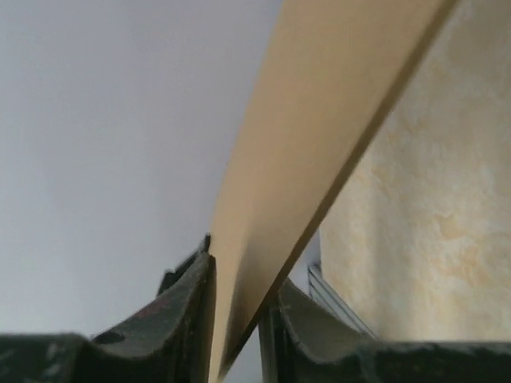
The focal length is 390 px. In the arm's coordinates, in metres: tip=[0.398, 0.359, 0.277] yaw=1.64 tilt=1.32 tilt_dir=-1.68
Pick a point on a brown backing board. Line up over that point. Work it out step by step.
Brown backing board: pixel (287, 186)
Where the gripper would land: right of the picture
Error right in the picture ≈ 0.014 m (measured parallel to the ground, though from here the point appears left of the landing spot)
Error up in the picture ≈ 0.041 m
Picture right, in the arm's axes = (cos(yaw), sin(yaw)) = (cos(1.64), sin(1.64)) = (-0.069, 0.998)
Picture up, in the arm's axes = (-sin(yaw), cos(yaw)) = (-0.998, -0.069)
Move = error right × picture right + error up × picture up = 0.014 × (-0.069, 0.998) + 0.041 × (-0.998, -0.069) = (-0.042, 0.011) m
Goal = tip + move = (0.398, 0.359) + (-0.042, 0.011) = (0.356, 0.370) m
Length of the move = √((-0.042)² + 0.011²) = 0.043 m
Already lined up (within 0.02 m)? 0.043 ≥ 0.02, so no
